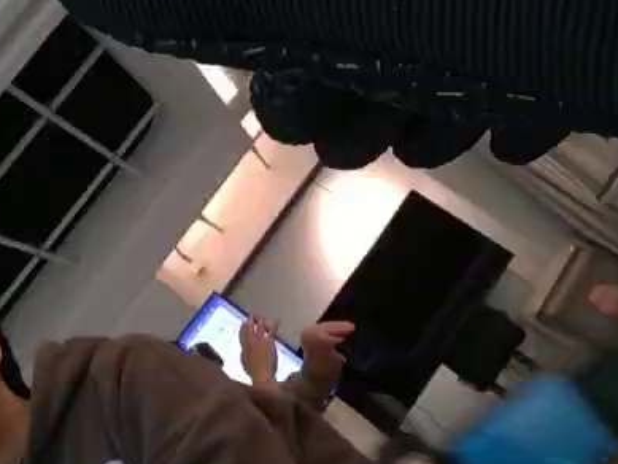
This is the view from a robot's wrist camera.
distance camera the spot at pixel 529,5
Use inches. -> 2.8 in
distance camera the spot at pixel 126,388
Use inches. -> 25.3 in
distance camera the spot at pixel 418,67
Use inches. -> 3.1 in
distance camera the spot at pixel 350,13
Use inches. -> 3.1 in
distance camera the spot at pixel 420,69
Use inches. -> 3.1 in
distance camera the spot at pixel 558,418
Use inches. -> 9.7 in
